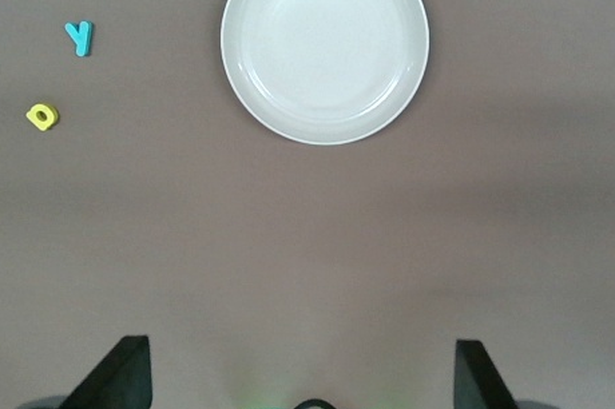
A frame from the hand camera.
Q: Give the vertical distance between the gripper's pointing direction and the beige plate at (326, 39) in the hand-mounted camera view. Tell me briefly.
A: Looks like 14.0 centimetres up.
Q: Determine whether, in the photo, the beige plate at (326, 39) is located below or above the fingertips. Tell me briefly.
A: The beige plate at (326, 39) appears above the fingertips in the photo.
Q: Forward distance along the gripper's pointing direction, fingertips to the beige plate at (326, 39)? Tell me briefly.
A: Estimated 36.5 centimetres.
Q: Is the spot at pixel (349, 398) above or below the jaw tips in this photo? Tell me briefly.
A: The spot at pixel (349, 398) appears below the jaw tips in the photo.
